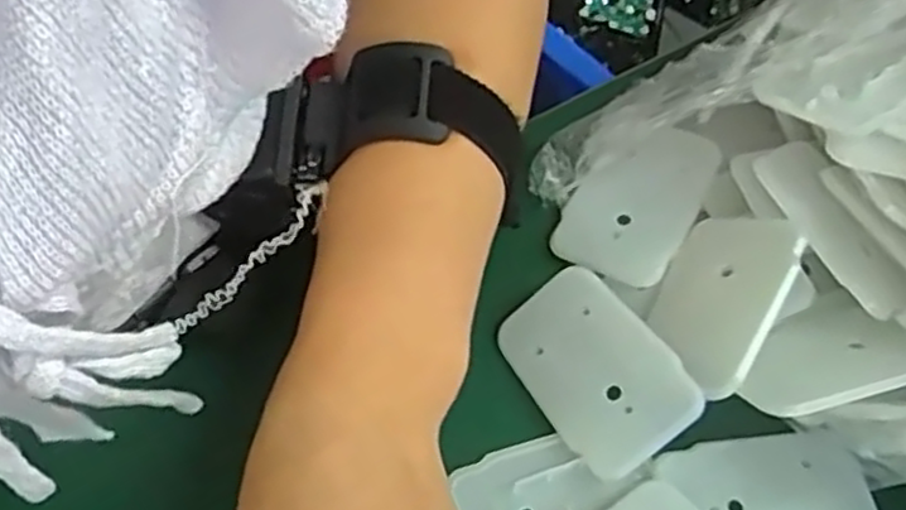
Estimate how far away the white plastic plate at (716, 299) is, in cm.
28.4
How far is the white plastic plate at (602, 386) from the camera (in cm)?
28.4
